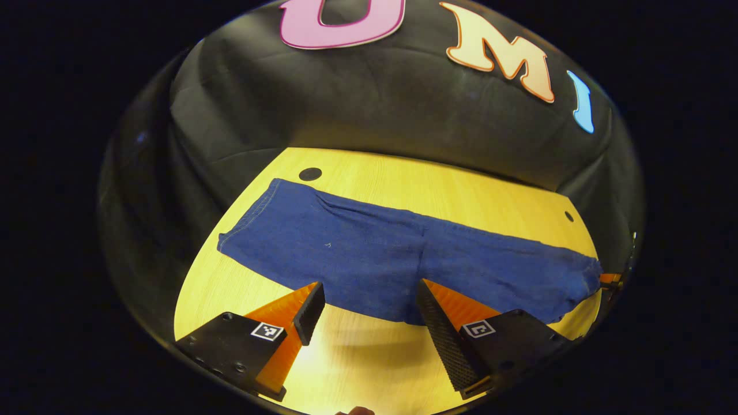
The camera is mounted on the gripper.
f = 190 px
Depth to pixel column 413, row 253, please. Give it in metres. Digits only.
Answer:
0.248
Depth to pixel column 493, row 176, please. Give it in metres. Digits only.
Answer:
0.412
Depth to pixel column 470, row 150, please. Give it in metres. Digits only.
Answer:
0.370
